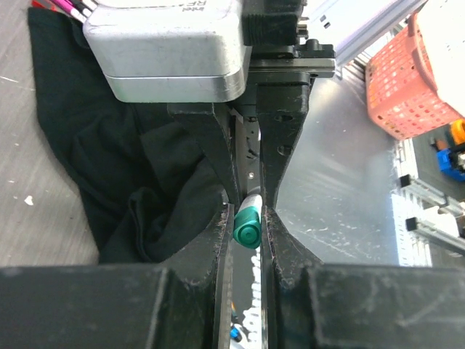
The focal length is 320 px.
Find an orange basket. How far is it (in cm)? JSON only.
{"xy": [414, 87], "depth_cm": 68.1}
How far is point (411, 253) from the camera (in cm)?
69.3
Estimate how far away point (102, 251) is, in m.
0.32
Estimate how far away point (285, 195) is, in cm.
54.7
